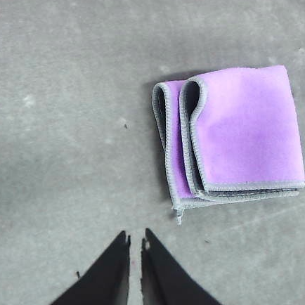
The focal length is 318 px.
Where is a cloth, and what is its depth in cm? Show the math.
Location: (238, 133)
Opposite edges: (216, 71), (243, 202)
Size in the image = √((243 - 216)² + (202 - 71)²) = 134 px
Actual size ≈ 11.8 cm
Distance from the camera = focal length · actual size / size in the image = 318 · 11.8 / 134 = 28.0 cm
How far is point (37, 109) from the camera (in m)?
0.26
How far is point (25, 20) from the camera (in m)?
0.27
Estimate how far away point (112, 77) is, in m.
0.28
